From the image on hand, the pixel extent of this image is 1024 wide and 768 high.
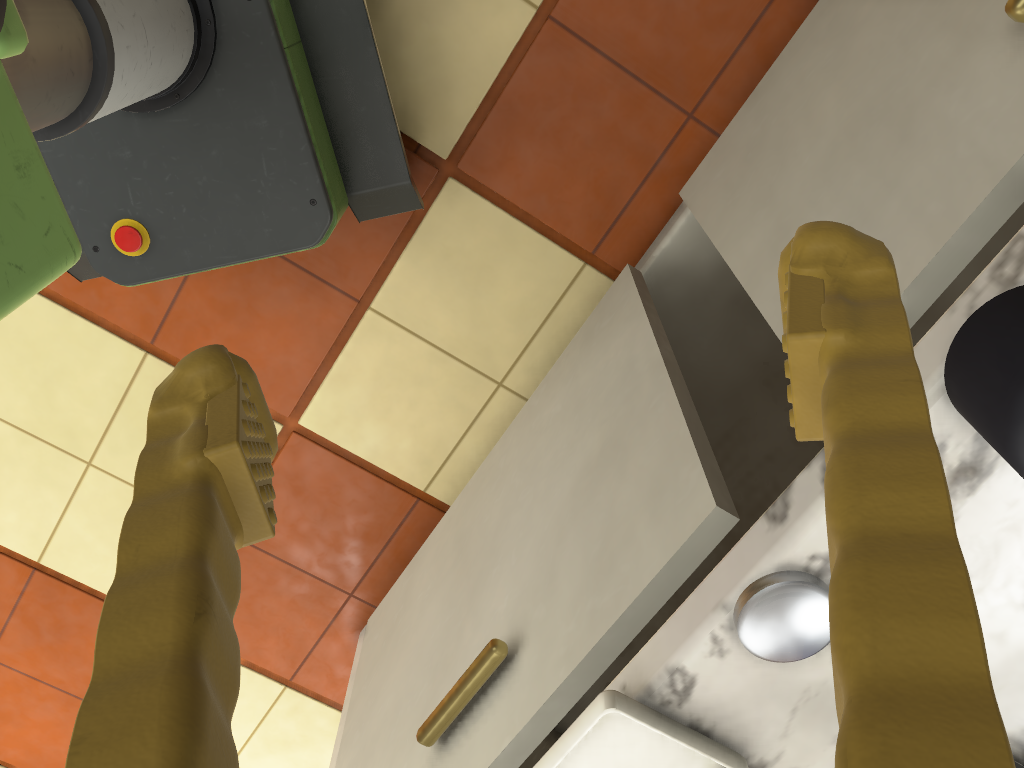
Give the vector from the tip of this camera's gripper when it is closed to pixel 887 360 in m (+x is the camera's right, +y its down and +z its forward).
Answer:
(0.049, 0.004, -0.052)

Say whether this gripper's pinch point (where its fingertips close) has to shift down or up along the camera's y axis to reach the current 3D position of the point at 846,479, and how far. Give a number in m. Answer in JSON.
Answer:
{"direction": "down", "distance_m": 0.018}

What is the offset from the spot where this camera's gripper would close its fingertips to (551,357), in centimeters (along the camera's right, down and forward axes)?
(6.2, -3.5, 128.1)

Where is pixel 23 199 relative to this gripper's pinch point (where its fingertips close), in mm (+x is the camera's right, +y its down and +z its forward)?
(-230, -79, 256)

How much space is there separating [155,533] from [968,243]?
64.7cm

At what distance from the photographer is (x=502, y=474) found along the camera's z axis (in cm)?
131.8

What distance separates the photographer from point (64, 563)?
162.5 centimetres

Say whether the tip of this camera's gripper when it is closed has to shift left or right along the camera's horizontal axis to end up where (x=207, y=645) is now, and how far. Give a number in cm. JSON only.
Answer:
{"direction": "left", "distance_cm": 3.5}

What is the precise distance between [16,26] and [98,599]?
1510 millimetres

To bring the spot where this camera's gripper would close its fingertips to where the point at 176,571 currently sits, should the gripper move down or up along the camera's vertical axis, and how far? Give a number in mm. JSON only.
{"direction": "down", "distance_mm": 30}

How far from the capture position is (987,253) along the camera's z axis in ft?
4.38

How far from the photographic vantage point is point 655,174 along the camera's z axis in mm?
1331

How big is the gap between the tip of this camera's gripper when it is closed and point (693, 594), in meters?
0.53

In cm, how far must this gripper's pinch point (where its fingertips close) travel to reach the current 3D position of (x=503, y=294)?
124.3

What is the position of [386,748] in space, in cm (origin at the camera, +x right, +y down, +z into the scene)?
(-15.6, 45.4, 114.2)

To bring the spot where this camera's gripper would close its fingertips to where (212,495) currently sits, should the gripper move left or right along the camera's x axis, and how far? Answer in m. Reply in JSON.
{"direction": "left", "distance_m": 0.044}

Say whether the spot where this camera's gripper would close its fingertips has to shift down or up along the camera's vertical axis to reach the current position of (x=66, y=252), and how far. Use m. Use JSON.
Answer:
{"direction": "up", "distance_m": 0.058}

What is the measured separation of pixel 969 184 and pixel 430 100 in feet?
2.67

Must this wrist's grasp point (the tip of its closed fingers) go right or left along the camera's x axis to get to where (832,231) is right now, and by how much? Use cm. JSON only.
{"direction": "right", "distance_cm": 5.2}

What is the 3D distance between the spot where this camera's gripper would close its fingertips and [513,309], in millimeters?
1251
